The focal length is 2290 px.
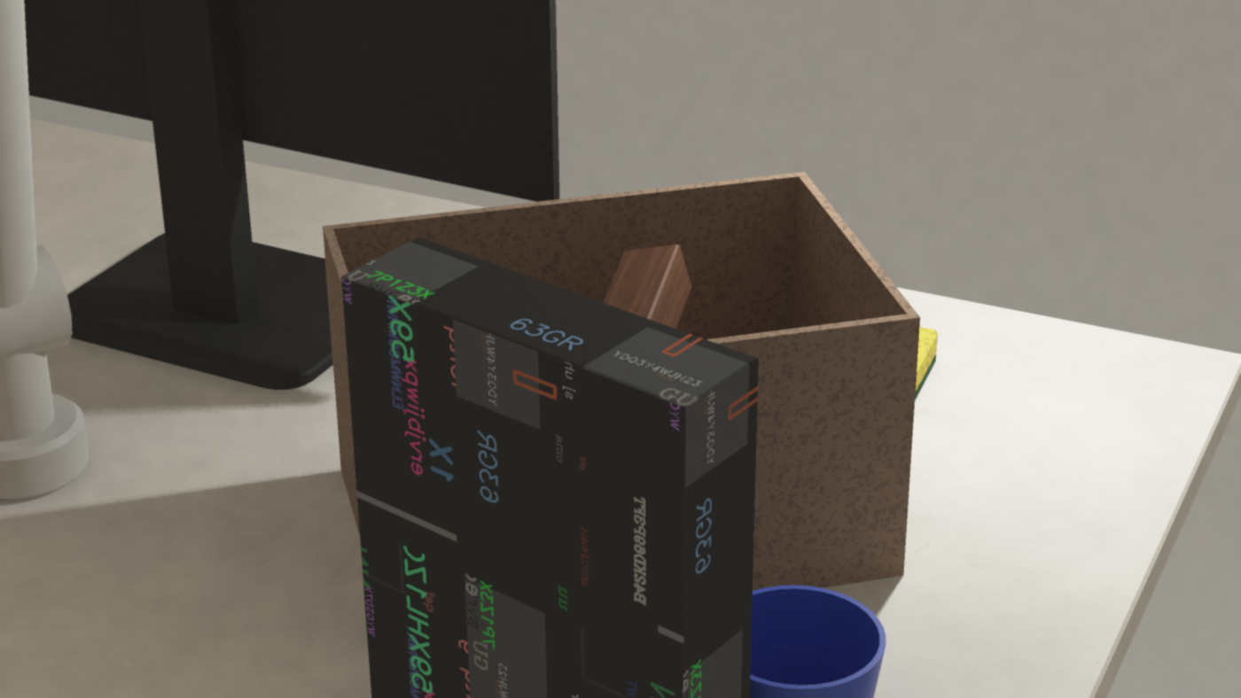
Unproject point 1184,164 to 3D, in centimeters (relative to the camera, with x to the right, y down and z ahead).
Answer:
(96.5, -31.6, 392.2)

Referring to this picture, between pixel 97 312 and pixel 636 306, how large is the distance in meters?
0.485

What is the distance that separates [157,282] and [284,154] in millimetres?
2363

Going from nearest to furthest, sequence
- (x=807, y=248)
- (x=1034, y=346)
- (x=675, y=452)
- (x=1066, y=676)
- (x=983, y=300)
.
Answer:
1. (x=675, y=452)
2. (x=1066, y=676)
3. (x=807, y=248)
4. (x=1034, y=346)
5. (x=983, y=300)

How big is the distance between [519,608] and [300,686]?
21.5cm

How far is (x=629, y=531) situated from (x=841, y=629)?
188mm

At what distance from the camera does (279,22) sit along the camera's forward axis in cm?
149.1

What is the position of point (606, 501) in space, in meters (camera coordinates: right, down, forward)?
(-0.006, 0.068, 1.012)

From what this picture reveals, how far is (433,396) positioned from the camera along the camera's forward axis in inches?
41.69

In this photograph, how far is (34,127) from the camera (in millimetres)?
1923

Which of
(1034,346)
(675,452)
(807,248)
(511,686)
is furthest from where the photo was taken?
(1034,346)

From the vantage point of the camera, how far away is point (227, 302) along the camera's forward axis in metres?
1.585

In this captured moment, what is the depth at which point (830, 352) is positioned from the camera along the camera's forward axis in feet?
4.093

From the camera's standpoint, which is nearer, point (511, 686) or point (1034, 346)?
point (511, 686)

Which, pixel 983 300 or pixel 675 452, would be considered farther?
pixel 983 300

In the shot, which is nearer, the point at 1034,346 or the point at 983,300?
the point at 1034,346

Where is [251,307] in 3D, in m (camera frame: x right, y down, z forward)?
(-0.258, -0.029, 1.600)

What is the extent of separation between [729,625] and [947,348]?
57.0 cm

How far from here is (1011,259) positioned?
3.606m

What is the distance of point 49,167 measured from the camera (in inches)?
72.81

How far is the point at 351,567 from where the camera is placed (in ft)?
4.409

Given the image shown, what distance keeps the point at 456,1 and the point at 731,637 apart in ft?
1.739

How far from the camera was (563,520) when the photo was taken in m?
1.036
